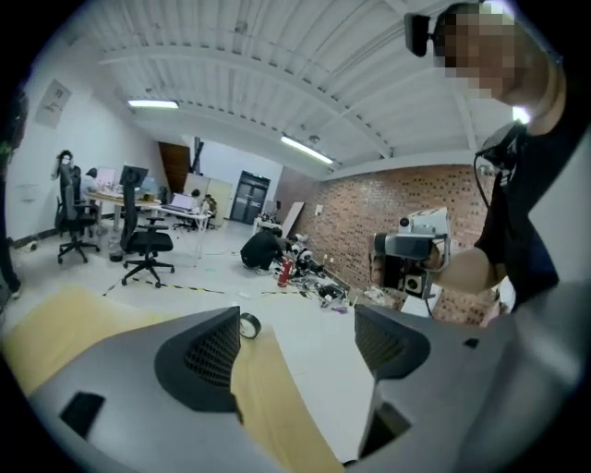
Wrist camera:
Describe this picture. A fisheye view past two dark gripper jaws shows a white-floored workspace with desks, office chairs, a brick wall, a person crouching near scattered equipment, and someone at the right wearing a device on their head.
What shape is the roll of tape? Round, like a ring
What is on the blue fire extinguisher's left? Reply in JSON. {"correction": "the extinguisher is red, not blue", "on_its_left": "a crouching person in dark clothes"}
How far do you reckon the surface at (344,230) is from the brick wall at pixel (387,199)? Reply in plain English. Roughly 110 cm in a straight line.
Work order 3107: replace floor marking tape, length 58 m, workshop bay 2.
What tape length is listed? 58 m
Any idea how far the surface at (363,120) is from the surface at (394,303)? Reply in plain English. It comes to 288 cm.
